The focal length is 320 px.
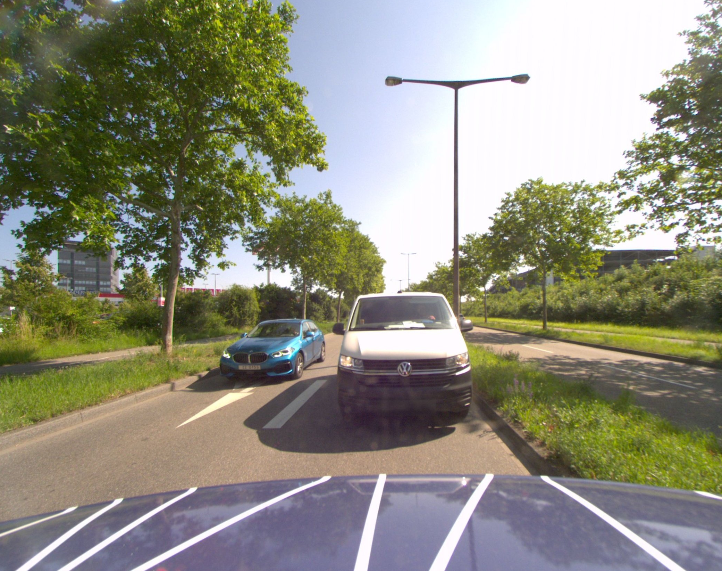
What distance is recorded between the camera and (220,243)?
11941mm

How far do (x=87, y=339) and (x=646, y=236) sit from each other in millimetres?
24674

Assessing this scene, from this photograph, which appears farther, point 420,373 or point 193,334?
point 193,334

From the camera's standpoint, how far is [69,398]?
212 inches

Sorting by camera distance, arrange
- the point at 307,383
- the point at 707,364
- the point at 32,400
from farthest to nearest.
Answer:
the point at 707,364 → the point at 307,383 → the point at 32,400

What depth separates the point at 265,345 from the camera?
7906mm

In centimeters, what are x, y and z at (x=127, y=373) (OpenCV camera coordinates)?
(-522, 200, 736)

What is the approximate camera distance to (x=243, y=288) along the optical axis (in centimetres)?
2961

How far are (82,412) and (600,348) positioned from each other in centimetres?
1730

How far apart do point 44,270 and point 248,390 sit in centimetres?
2278

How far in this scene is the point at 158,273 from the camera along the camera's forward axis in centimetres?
1190

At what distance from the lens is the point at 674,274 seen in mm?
26684

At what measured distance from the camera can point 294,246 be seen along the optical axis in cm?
2248

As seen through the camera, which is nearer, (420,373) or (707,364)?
(420,373)

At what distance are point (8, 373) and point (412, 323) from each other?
502 inches

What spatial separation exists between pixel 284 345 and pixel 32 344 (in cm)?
1166

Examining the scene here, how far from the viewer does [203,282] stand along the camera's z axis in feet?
39.9

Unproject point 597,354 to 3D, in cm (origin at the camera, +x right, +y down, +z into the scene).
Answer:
(964, 279, 1197)

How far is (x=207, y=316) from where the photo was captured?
82.9 ft

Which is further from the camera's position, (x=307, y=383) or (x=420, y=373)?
(x=307, y=383)

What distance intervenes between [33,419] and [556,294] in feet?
189

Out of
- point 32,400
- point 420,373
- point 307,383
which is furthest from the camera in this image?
point 307,383

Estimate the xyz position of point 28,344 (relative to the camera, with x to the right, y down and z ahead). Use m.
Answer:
(-12.49, 2.29, 12.73)
